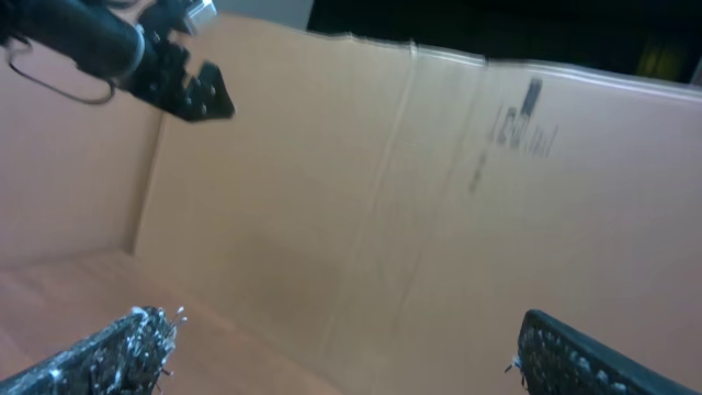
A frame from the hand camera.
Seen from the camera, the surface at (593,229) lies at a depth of 0.600 meters.
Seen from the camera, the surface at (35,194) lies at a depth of 0.874 meters.
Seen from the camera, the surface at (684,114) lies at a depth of 0.547 meters.
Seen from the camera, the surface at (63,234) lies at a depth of 0.964 meters.
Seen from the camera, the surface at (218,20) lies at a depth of 0.943 meters.
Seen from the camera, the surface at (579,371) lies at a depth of 0.072 meters.
